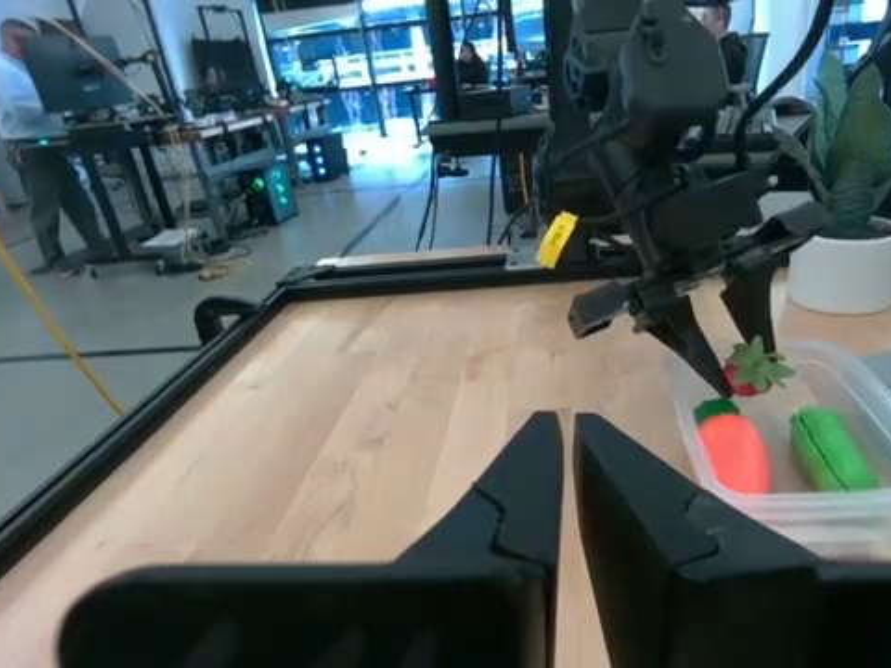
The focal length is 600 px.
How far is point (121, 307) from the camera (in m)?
3.471
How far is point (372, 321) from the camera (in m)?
0.679
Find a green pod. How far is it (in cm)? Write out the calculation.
Location: (830, 457)
Edges: (804, 470), (853, 440)
Apparent size = sqrt((853 - 804)**2 + (470 - 440)**2) = 57 px
Actual size ~ 3.3 cm
Depth = focal length * actual size / apparent size = 600 * 3.3 / 57 = 34.7 cm
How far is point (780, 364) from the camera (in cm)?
38.4
